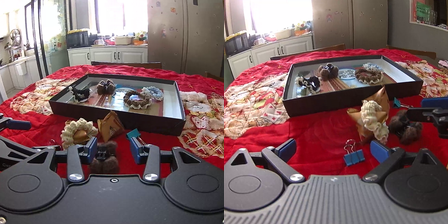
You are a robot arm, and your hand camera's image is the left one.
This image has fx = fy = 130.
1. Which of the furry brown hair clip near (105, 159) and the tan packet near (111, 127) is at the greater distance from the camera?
The tan packet is farther.
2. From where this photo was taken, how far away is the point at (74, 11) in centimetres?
I'd estimate 184.5 cm.
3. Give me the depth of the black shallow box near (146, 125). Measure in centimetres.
I'd say 24.1 cm.
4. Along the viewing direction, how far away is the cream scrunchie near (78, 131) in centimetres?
I'd estimate 21.2 cm.
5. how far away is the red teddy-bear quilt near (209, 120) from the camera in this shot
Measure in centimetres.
Maybe 24.6 cm.
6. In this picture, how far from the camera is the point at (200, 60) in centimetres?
Close to 108.4 cm.
